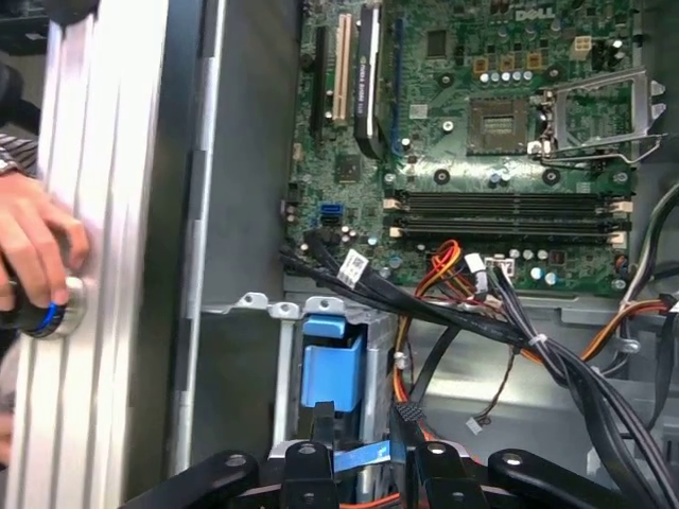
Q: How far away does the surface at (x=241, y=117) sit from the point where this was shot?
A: 255 mm
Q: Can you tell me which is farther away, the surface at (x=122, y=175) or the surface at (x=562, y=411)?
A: the surface at (x=122, y=175)
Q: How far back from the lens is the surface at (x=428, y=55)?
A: 321 mm
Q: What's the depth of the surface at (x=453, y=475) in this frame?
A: 96 mm
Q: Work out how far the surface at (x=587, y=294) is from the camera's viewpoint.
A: 291 mm
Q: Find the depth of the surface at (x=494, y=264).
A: 276 mm
